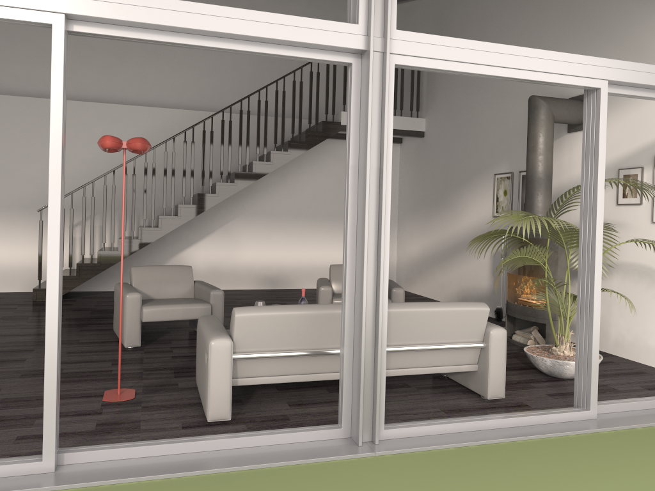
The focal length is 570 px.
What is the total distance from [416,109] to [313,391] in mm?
6483

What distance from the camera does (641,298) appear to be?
17.4ft

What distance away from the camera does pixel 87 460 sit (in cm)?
284

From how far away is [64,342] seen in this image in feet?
18.0

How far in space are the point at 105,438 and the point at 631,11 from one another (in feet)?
19.0

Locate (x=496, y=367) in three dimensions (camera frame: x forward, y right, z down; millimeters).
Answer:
(3996, 1193, 1018)

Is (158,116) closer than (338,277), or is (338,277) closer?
(338,277)

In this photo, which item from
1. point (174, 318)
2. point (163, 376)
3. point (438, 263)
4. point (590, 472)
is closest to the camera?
point (590, 472)

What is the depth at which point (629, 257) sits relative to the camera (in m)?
5.45

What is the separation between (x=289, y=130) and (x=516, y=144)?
13.6 feet

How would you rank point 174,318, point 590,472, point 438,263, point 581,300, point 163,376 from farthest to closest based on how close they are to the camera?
point 438,263 > point 174,318 > point 163,376 > point 581,300 > point 590,472

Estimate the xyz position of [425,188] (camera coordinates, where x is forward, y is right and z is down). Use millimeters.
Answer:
(9553, 1644, -584)

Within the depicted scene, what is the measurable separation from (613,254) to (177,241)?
6525mm

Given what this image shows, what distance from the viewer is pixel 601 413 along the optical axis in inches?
149

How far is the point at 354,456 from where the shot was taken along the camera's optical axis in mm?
3025

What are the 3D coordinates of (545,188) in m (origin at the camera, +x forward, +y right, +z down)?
(5.82, 2.24, -0.36)

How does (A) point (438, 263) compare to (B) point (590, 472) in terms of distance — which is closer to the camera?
(B) point (590, 472)

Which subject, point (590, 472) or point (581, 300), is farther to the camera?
point (581, 300)

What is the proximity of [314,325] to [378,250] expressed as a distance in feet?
2.49

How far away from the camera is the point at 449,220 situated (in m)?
8.75

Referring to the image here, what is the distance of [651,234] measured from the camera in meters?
5.22

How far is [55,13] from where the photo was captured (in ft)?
8.82

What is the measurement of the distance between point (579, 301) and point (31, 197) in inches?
316
